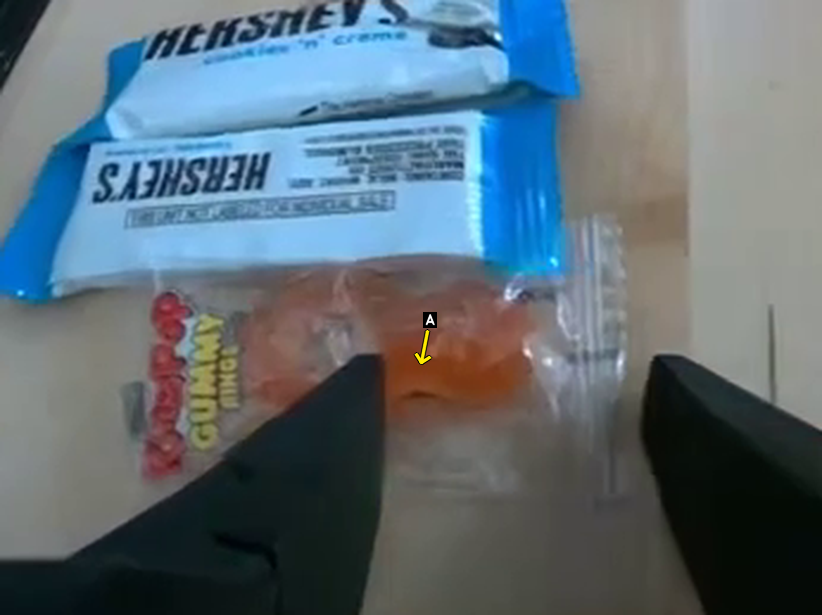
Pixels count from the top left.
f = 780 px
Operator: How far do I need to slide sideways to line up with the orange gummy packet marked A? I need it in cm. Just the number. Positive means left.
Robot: +1.7
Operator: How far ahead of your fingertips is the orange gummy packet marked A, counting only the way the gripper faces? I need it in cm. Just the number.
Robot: 0.6
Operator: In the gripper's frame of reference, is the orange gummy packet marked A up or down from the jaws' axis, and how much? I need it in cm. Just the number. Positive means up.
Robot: +0.4
